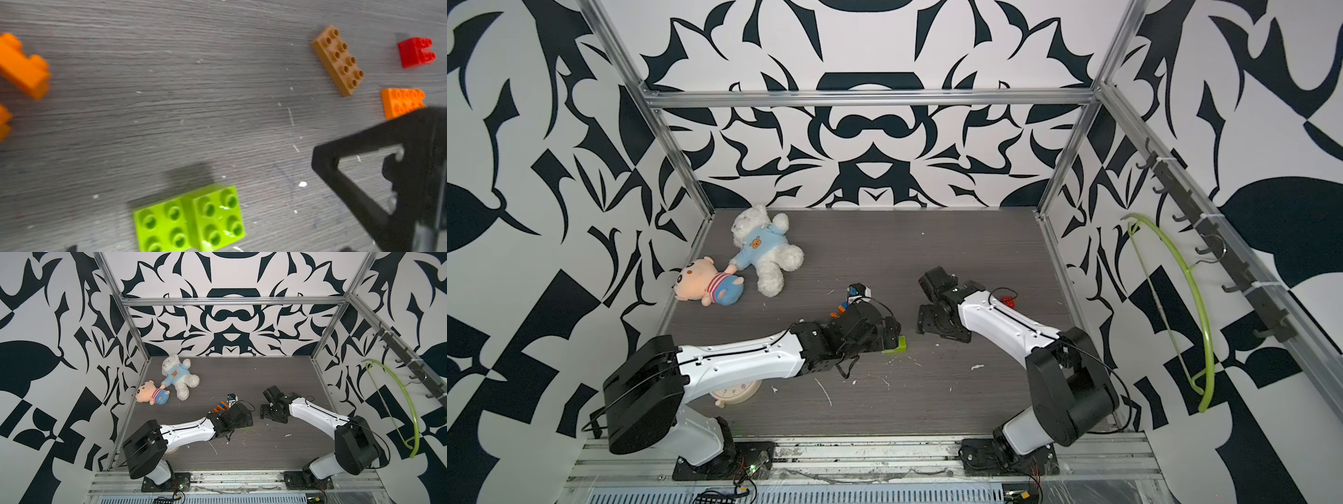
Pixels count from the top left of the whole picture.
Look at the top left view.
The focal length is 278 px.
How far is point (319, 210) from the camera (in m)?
0.248
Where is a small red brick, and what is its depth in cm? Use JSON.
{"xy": [416, 52], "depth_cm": 33.4}
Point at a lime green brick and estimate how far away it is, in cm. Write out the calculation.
Position in the image: (188, 224)
Endpoints: (136, 234), (241, 213)
Size in the image = sqrt((241 - 136)^2 + (234 - 213)^2) = 107 px
Physical size: about 6.6 cm
Depth = focal length * physical size / size in the image = 278 * 6.6 / 107 = 17.1 cm
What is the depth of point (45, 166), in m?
0.162
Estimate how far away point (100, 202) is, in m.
0.171
